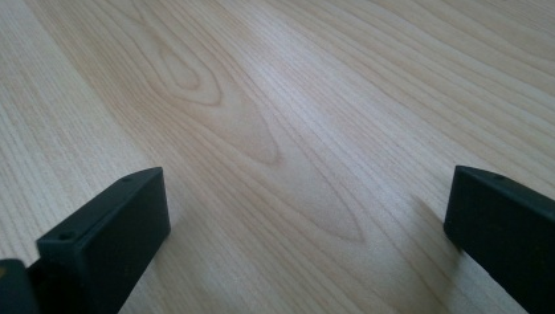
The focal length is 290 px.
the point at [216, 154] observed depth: 0.094 m
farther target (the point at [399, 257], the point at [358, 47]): the point at [358, 47]
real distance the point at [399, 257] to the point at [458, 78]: 0.078 m
